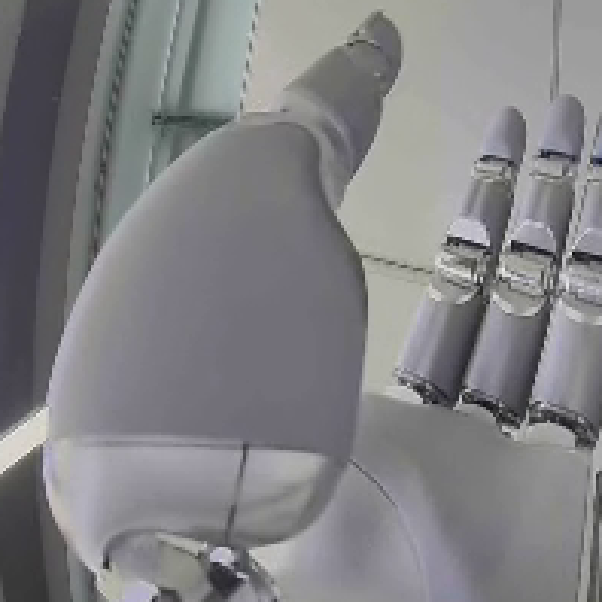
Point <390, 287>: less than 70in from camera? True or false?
true
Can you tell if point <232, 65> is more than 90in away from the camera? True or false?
false
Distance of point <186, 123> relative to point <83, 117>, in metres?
Estimated: 0.458m.
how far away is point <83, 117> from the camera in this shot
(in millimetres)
Somewhere near 1586mm.
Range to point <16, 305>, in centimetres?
Close to 180.2cm.
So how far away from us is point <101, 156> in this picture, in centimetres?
Its depth is about 170.1cm.
